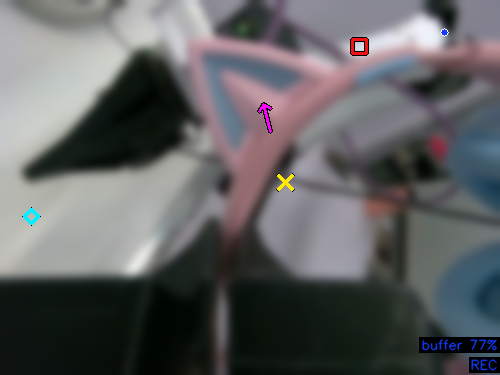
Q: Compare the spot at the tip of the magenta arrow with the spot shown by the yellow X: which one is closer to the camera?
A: the spot at the tip of the magenta arrow
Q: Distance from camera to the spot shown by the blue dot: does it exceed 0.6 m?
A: no
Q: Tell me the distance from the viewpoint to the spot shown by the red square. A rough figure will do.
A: ~0.34 m
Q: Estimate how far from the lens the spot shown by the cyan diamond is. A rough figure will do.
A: ~0.38 m
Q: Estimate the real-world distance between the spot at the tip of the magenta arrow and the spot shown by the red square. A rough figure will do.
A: ~0.29 m
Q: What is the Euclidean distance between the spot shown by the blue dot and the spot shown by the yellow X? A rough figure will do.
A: ~0.44 m
